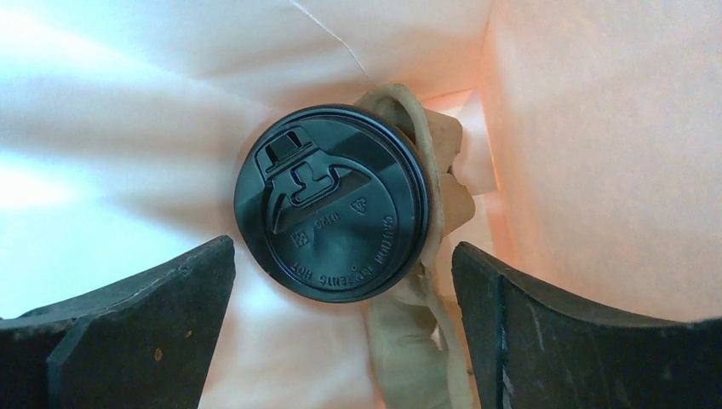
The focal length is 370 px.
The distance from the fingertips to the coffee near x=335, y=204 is 0.02m.
